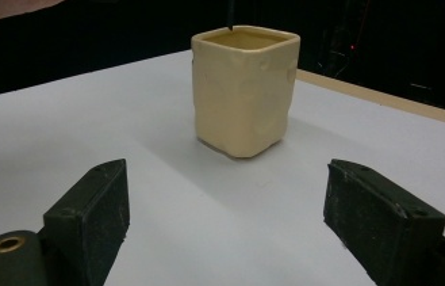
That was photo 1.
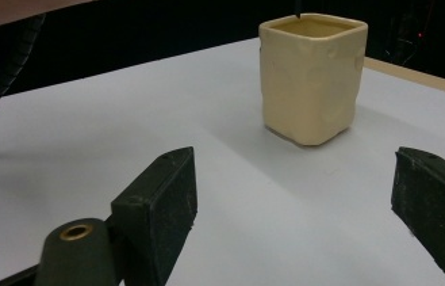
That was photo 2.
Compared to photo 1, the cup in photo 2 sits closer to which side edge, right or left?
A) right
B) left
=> A
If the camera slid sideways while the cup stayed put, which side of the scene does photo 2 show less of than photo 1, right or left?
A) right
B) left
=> A
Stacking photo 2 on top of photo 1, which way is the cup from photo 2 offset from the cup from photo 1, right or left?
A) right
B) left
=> A
